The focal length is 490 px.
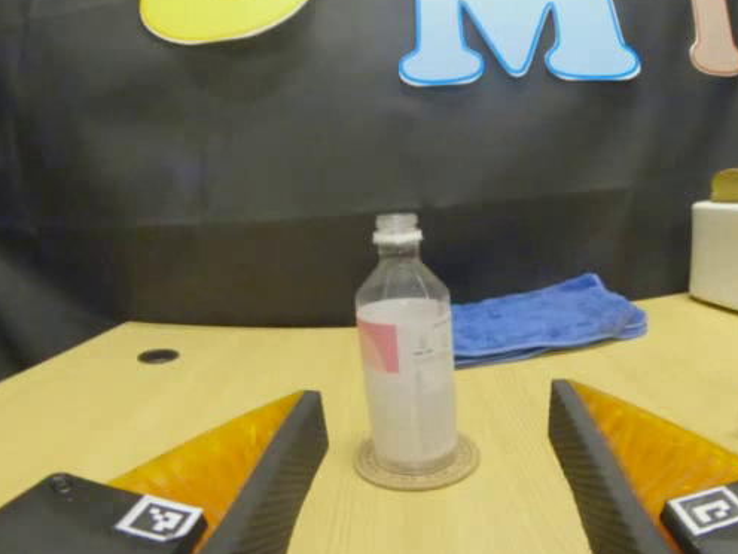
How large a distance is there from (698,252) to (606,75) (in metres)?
0.336

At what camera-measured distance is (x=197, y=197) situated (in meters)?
0.663

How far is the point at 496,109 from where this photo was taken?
60.0 centimetres

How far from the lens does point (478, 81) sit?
0.592 metres

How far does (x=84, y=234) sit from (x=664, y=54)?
999mm

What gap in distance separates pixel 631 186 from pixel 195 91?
2.208 feet

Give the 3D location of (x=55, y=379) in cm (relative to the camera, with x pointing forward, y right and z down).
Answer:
(51.4, -40.8, 17.2)

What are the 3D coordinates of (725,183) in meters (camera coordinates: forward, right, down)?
(0.526, 0.504, -0.126)

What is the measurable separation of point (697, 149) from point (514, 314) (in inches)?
16.72

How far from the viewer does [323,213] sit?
2.150 ft

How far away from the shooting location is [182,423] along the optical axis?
0.429 metres

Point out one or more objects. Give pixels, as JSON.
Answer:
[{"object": "water bottle", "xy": [406, 361]}]

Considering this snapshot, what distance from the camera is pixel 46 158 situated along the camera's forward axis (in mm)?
656

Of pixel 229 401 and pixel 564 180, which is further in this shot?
pixel 564 180

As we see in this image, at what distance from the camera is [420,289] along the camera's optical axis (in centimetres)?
29.6

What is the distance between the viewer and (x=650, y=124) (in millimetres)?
587

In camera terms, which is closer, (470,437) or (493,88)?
(470,437)

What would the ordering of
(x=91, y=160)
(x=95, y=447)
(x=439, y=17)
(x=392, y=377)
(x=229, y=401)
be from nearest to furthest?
(x=392, y=377) → (x=95, y=447) → (x=229, y=401) → (x=439, y=17) → (x=91, y=160)
